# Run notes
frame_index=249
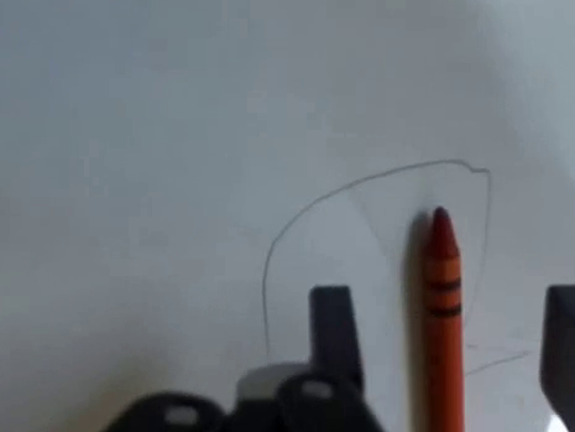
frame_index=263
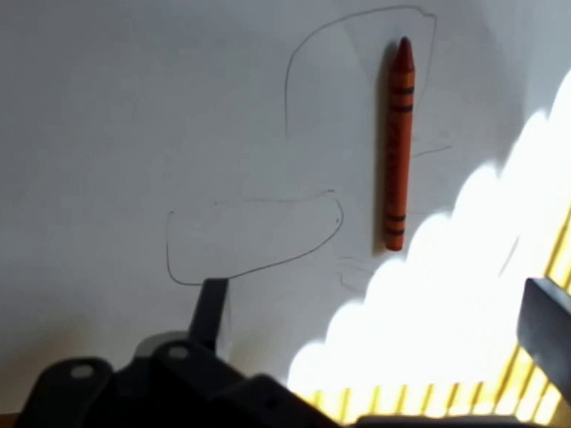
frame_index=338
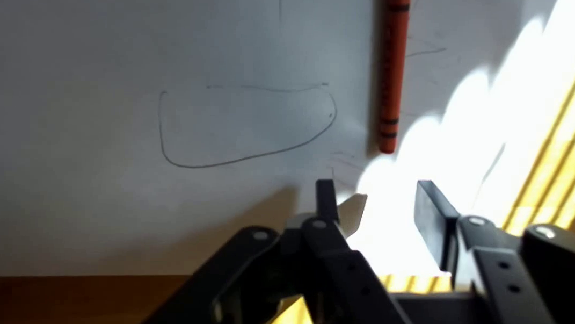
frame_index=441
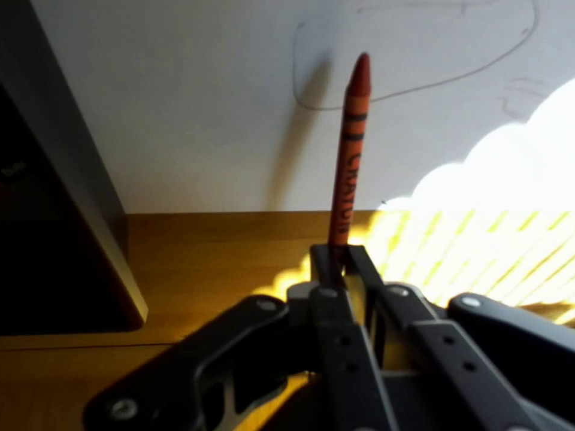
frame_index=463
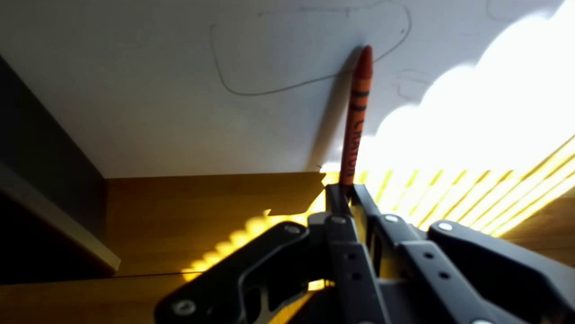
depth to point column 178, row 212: 220 mm
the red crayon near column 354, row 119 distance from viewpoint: 132 mm
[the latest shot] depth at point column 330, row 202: 151 mm
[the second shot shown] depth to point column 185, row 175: 192 mm
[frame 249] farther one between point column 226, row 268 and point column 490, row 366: Point column 490, row 366
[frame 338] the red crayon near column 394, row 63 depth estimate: 150 mm
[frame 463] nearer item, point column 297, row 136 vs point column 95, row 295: Point column 297, row 136
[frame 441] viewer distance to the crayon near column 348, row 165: 134 mm
